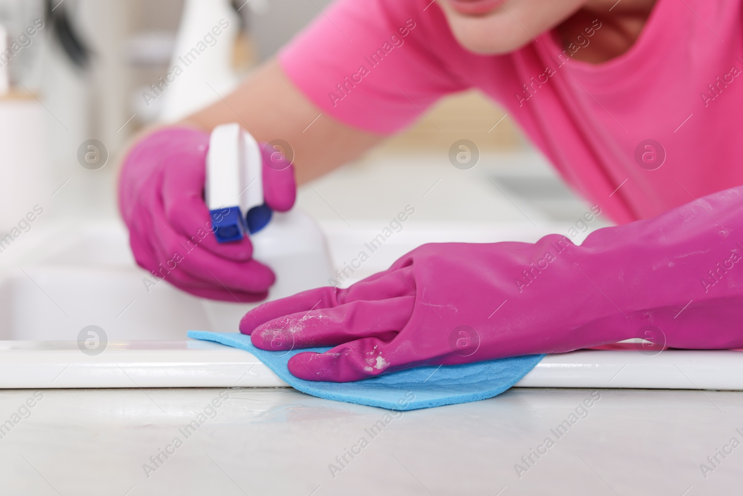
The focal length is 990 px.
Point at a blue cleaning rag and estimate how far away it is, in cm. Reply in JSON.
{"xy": [396, 381], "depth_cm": 52.4}
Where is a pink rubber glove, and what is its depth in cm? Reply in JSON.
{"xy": [187, 216], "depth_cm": 63.1}
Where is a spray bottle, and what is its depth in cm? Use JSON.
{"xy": [258, 223], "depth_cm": 65.2}
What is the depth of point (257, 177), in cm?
64.0
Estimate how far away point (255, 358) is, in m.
0.527
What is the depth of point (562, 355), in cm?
52.9
